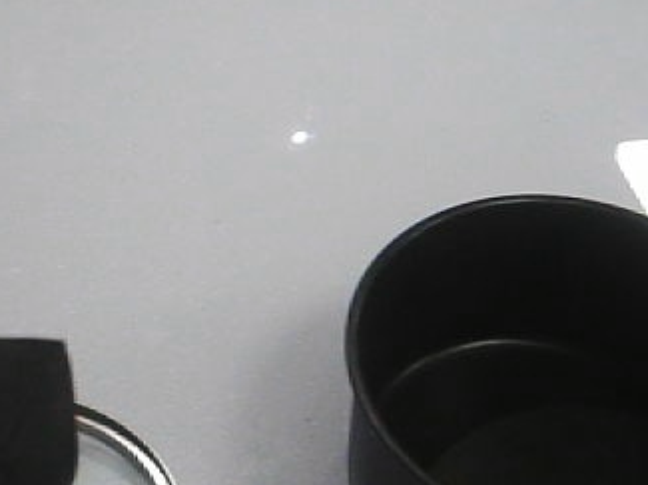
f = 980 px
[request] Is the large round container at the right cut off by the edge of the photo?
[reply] Yes, it is
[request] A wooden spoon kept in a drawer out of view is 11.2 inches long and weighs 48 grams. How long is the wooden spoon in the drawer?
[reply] The wooden spoon is 11.2 inches long.
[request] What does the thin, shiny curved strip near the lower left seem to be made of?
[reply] Shiny metal
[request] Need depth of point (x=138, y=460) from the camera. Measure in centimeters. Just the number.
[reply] 40.9
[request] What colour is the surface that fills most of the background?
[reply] Grey
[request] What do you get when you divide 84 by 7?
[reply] Dividing 84 by 7 gives 12.
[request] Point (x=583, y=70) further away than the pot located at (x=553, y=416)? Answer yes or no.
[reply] yes
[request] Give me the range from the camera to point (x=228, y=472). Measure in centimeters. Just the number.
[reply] 40.8
